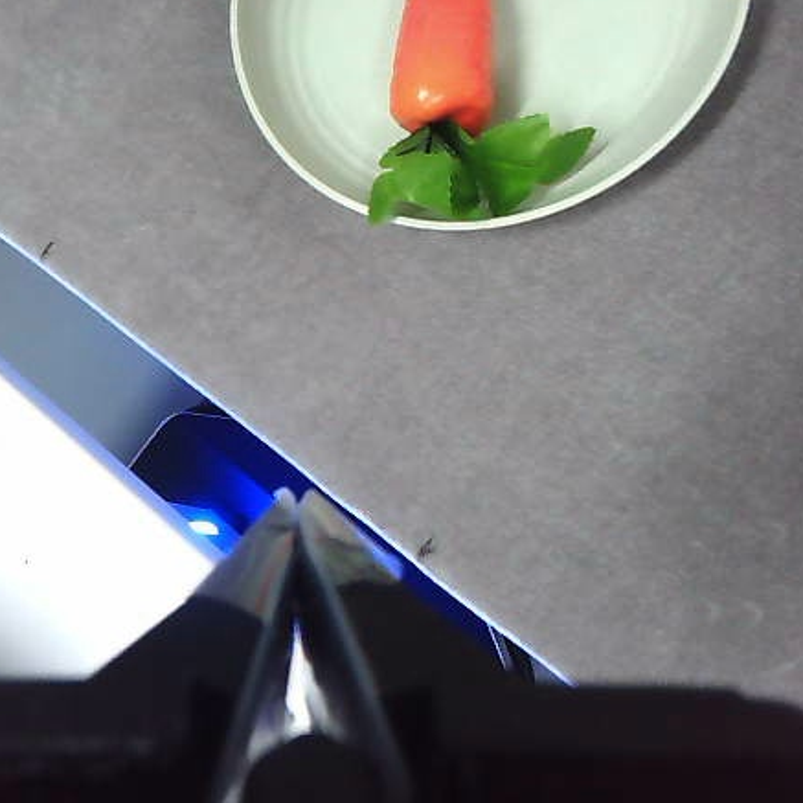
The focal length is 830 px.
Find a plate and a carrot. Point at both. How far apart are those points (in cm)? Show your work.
Plate: at (622, 13), depth: about 32.8 cm
Carrot: at (441, 78), depth: about 30.6 cm
Difference in the image plane: about 8.1 cm
Depth difference = 32.8 - 30.6 = 2.2 cm
Distance = sqrt(difference in the image plane^2 + depth difference^2) = sqrt(8.1^2 + 2.2^2) = 8.4 cm
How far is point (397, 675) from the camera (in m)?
0.080
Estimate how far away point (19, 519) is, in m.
0.366
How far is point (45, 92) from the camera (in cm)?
39.7
